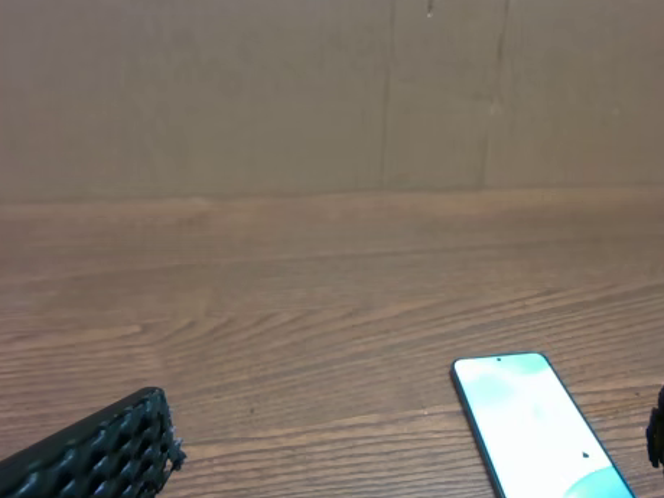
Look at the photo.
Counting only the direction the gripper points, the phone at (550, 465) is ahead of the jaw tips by 12.2 centimetres.
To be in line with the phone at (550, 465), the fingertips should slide 9.0 centimetres right.
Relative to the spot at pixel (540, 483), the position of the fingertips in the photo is higher.
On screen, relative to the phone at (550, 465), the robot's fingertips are higher.
